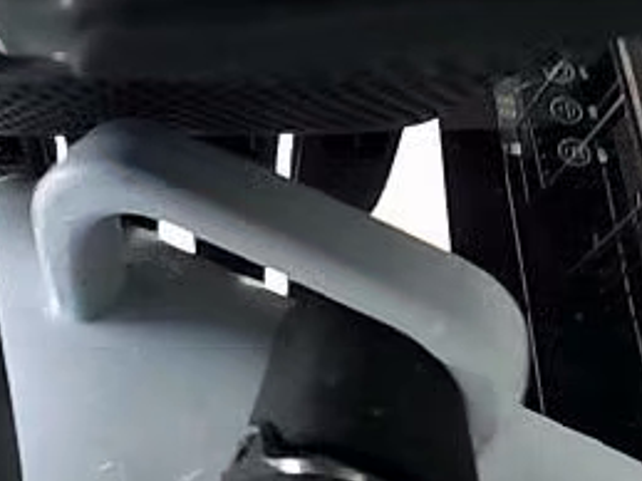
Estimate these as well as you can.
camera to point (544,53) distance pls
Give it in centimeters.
About 6.8 centimeters
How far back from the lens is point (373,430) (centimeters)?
About 7.9 centimeters
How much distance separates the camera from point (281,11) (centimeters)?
About 5.6 centimeters
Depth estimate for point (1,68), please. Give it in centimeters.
About 6.9 centimeters
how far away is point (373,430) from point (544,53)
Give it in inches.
About 1.5 inches
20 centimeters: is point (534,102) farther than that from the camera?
Yes
